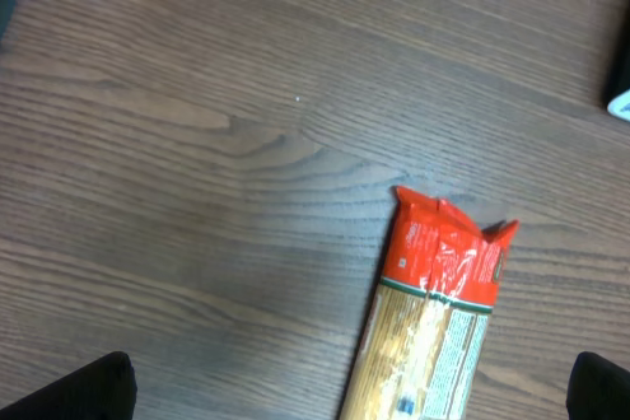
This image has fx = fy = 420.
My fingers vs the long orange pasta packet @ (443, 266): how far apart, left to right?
I'd say 6.6 cm to the right.

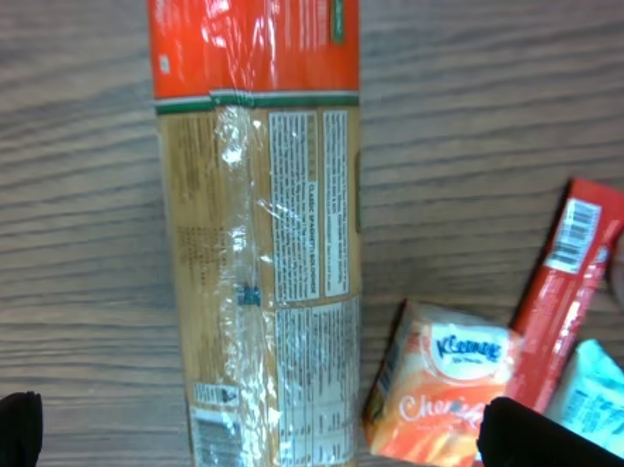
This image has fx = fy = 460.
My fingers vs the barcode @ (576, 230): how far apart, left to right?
I'd say 14.2 cm to the right.

